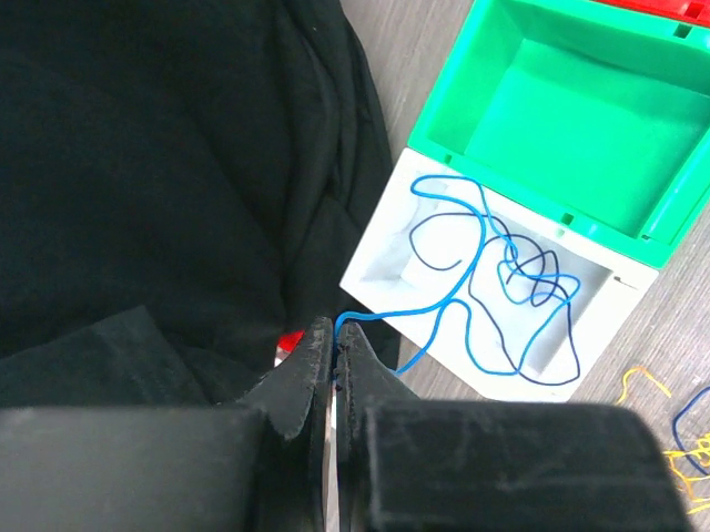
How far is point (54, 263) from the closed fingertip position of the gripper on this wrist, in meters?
0.124

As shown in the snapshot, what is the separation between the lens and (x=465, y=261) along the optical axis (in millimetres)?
407

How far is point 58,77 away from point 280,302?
0.782ft

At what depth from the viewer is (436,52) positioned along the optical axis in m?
0.419

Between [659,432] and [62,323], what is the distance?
371mm

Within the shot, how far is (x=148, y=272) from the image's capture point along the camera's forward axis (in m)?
0.240

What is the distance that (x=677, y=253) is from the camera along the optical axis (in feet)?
1.071

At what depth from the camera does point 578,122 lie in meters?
0.355

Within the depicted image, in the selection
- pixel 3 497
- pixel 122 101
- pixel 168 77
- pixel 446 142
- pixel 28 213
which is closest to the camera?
pixel 3 497

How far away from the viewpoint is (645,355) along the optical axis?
33.8 centimetres

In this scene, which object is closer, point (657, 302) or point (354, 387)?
point (354, 387)

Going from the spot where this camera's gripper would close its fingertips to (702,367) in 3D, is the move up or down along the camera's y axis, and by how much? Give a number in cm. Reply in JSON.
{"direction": "down", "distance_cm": 4.8}

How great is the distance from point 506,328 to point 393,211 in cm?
13.3

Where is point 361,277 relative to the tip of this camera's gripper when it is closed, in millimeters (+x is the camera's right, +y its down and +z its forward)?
(12, -9, 233)

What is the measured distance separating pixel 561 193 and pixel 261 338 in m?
0.252

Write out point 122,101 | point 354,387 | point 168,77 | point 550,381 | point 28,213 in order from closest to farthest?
point 354,387
point 28,213
point 122,101
point 168,77
point 550,381

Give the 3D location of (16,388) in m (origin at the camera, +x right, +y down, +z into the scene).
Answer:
(-0.118, 0.043, 0.161)

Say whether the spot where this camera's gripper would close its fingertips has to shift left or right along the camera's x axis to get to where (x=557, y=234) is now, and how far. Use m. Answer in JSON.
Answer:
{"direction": "right", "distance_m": 0.130}

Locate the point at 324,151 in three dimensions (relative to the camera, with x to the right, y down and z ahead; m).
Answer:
(-0.026, -0.098, 0.411)

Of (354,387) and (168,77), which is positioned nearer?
(354,387)

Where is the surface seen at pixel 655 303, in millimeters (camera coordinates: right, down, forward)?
(207, 26, 334)

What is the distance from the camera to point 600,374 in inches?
13.95

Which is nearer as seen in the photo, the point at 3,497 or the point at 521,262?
the point at 3,497

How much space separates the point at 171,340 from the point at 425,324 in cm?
20.5

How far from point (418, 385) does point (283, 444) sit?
0.409 m

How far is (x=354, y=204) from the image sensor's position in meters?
0.439

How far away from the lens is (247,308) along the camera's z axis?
333mm
